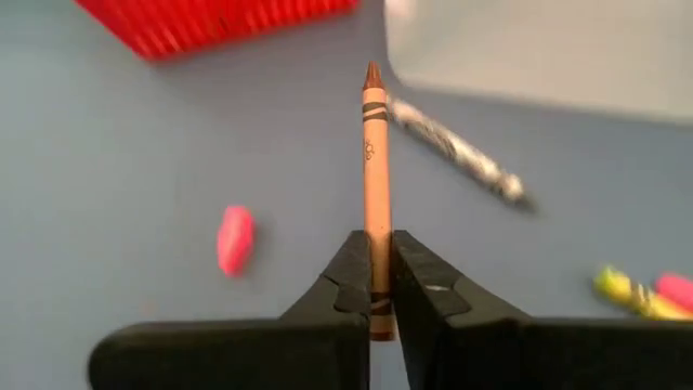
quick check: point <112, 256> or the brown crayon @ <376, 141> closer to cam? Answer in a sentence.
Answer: Comparing how far point <112, 256> and the brown crayon @ <376, 141> are from the camera, the nearer is the brown crayon @ <376, 141>.
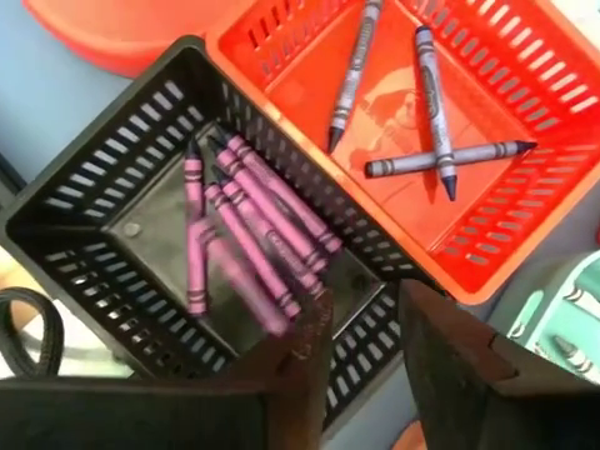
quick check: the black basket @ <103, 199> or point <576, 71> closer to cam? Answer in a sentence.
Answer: Comparing how far the black basket @ <103, 199> and point <576, 71> are from the camera, the nearer is point <576, 71>.
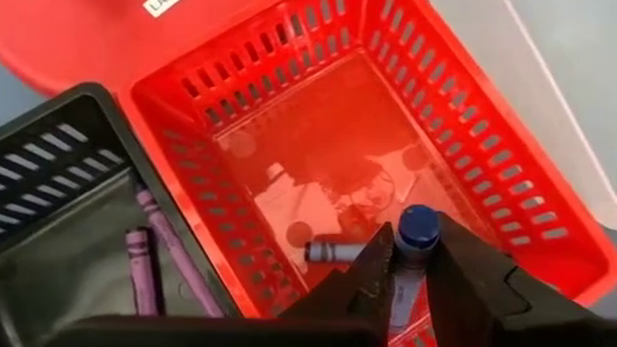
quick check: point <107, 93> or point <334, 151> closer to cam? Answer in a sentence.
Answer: Comparing how far point <107, 93> and point <334, 151> are from the camera, the nearer is point <107, 93>.
